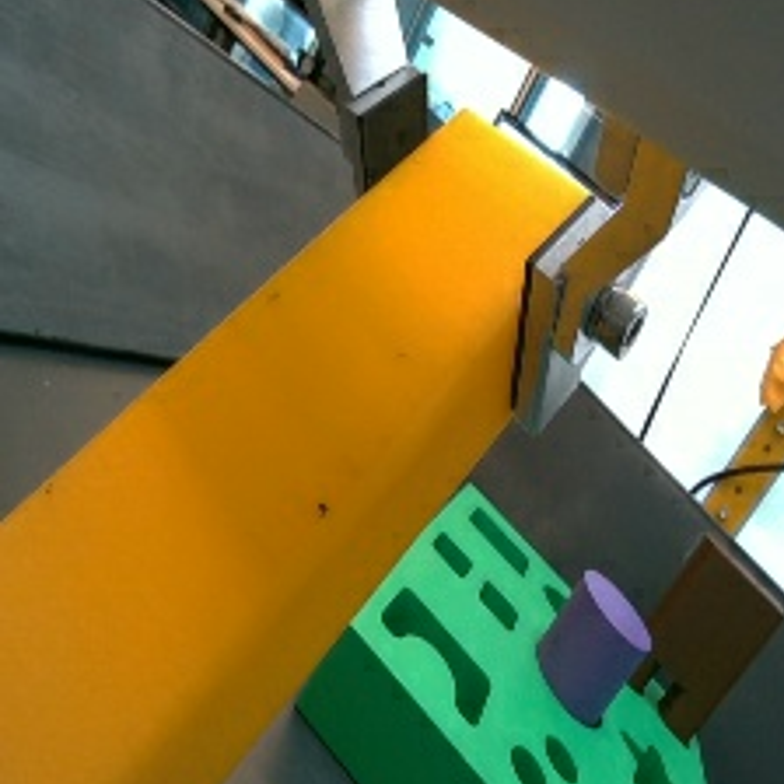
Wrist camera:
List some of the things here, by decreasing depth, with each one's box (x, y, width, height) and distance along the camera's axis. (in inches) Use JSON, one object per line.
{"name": "brown rectangular block", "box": [630, 536, 154, 206], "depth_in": 14.9}
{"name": "purple cylinder", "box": [539, 570, 112, 154], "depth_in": 12.5}

